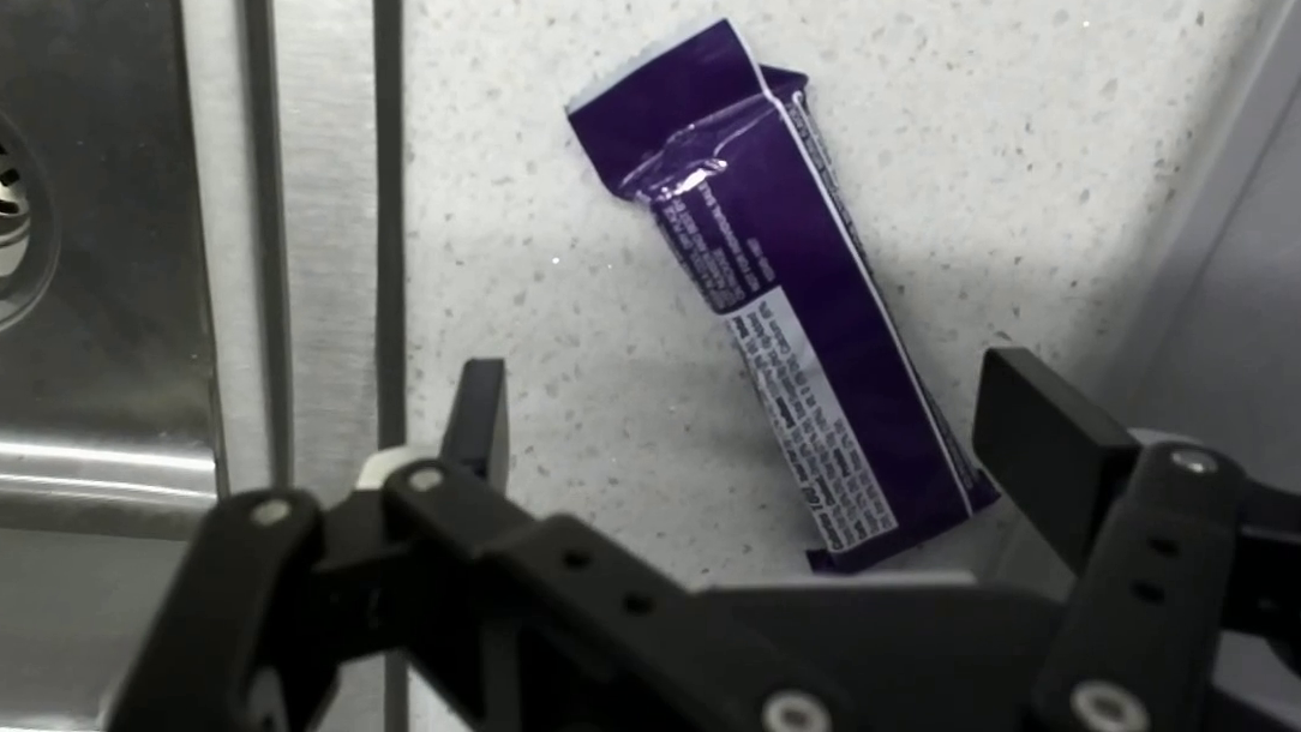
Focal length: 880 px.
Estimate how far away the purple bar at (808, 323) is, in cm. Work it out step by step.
Real size ≈ 13.2 cm
Edges: (661, 54), (927, 539)
Size in pixels = √((927 − 661)² + (539 − 54)²) = 553 px
Depth = focal length × real size ÷ size in pixels = 880 × 13.2 ÷ 553 = 21.0 cm
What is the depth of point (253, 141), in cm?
20.4
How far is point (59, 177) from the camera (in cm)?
34.6
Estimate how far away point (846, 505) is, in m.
0.207
